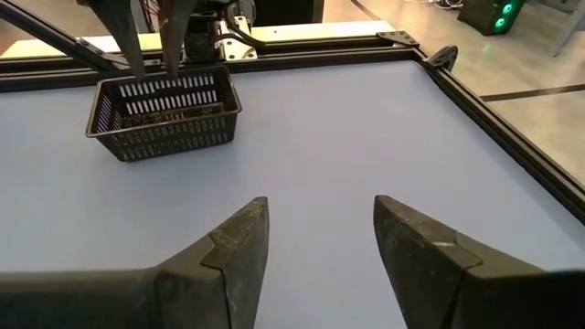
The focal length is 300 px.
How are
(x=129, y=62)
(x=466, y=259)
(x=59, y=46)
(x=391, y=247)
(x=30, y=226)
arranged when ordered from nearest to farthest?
(x=466, y=259) < (x=391, y=247) < (x=129, y=62) < (x=30, y=226) < (x=59, y=46)

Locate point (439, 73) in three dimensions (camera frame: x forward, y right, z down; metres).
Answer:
(0.468, 0.235, -0.142)

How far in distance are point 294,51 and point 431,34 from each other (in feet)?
9.53

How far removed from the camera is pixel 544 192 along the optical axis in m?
0.32

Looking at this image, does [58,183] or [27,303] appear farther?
[58,183]

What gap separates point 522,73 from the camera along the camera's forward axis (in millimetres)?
2355

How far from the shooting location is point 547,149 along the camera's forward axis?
170.4cm

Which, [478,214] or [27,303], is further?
[478,214]

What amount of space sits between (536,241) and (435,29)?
3272mm

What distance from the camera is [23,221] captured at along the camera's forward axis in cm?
27.7

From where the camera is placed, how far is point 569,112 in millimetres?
1973

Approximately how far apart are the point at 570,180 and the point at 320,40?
41.8 centimetres

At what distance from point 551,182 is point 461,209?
11.5cm

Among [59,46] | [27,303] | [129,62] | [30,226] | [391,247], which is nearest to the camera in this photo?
[27,303]

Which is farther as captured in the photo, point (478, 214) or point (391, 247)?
point (478, 214)

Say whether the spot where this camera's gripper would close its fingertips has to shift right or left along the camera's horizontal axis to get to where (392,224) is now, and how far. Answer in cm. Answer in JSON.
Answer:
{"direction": "right", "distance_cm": 2.0}

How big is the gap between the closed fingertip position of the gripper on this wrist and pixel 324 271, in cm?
16.2

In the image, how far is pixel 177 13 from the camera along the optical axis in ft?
0.86

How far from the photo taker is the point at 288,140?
1.216 feet

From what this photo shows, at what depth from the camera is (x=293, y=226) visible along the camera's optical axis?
0.930 feet

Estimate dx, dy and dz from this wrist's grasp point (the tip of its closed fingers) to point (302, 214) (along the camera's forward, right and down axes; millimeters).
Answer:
(184, 0, 32)

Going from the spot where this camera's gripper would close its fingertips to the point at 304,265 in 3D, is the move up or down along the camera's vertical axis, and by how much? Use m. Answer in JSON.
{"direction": "down", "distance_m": 0.070}

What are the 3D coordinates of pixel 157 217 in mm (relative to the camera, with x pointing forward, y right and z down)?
(286, -129, 52)

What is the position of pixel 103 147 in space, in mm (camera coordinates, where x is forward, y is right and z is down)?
(351, -224, -18)

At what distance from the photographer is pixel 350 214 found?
0.29 meters

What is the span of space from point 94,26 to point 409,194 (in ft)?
9.76

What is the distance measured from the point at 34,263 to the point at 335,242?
26.0cm
